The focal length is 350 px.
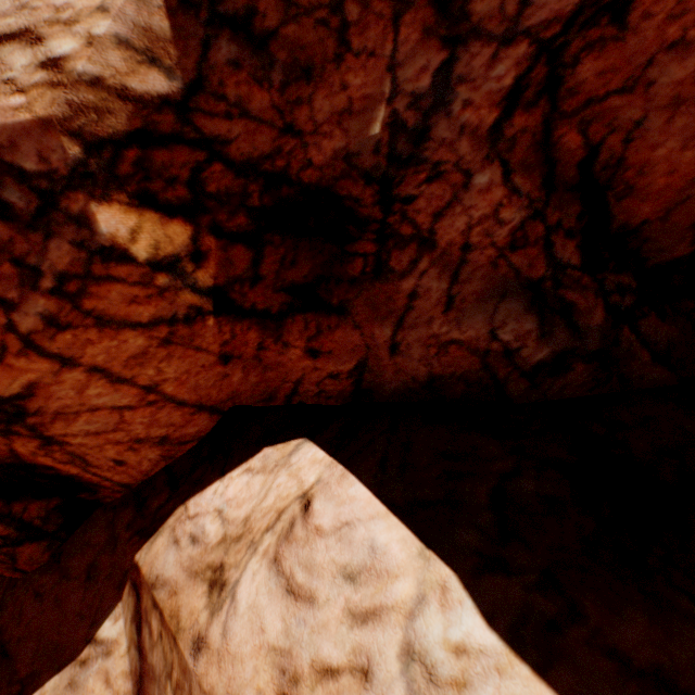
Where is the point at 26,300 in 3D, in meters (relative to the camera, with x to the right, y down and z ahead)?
(-3.33, -0.49, 3.61)

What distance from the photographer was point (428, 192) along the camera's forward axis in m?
4.18

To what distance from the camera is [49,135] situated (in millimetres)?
3227

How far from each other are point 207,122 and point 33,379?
349cm

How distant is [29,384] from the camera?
154 inches

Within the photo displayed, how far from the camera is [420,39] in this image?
386 centimetres

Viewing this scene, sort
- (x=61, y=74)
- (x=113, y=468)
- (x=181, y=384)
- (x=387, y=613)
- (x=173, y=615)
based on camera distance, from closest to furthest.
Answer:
1. (x=387, y=613)
2. (x=61, y=74)
3. (x=173, y=615)
4. (x=181, y=384)
5. (x=113, y=468)

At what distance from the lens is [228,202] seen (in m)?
4.12

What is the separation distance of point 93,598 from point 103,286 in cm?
434

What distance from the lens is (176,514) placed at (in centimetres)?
465

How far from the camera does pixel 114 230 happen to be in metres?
3.50

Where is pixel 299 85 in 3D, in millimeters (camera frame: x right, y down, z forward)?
(-549, -2982, 3951)

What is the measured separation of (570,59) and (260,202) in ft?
12.5

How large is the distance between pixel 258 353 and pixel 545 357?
3789mm

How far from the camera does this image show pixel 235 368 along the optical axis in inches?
188

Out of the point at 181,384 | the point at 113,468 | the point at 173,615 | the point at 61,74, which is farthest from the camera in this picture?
the point at 113,468

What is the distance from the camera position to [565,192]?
4285 mm

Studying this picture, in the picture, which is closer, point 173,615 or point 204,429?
point 173,615

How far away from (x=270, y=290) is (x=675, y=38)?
5.15 m

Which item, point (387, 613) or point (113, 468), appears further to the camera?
point (113, 468)

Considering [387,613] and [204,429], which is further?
[204,429]

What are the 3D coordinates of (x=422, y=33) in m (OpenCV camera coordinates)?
(0.84, -3.48, 3.85)

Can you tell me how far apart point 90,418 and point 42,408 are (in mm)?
487
